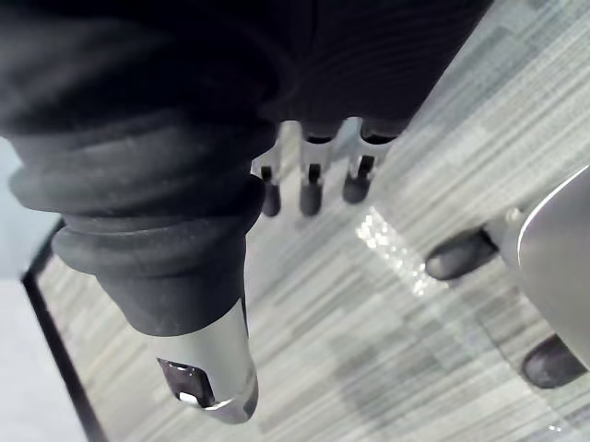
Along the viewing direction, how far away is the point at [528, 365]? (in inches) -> Its depth is about 18.5 inches.
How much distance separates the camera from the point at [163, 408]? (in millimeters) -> The depth is 804 millimeters.
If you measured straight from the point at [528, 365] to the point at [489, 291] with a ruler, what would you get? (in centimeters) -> Best guess: 13.3 centimeters.
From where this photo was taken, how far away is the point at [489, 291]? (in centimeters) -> It's roughly 49.9 centimeters from the lens.
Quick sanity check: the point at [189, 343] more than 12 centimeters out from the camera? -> no
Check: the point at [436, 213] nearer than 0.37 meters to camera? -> no
